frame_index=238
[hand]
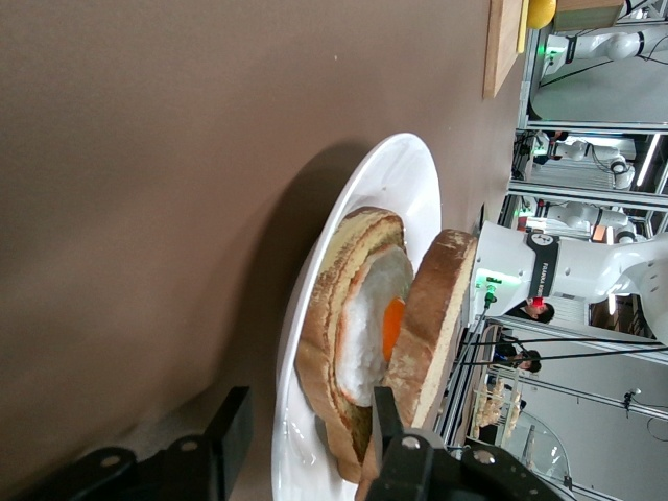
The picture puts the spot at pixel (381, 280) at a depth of 217 mm.
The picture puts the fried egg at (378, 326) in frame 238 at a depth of 210 mm.
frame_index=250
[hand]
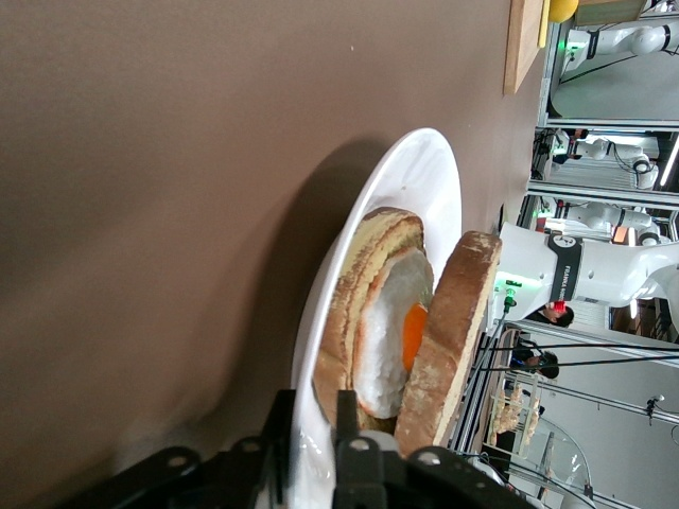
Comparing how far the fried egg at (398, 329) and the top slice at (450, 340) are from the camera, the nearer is the top slice.
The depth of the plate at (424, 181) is 231 mm.
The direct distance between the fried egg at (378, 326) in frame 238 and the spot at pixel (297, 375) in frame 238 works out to 48 mm.
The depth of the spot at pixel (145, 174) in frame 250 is 103 mm.
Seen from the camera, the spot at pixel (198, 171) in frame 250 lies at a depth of 117 mm.
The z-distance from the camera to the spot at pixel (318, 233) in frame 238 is 207 mm.
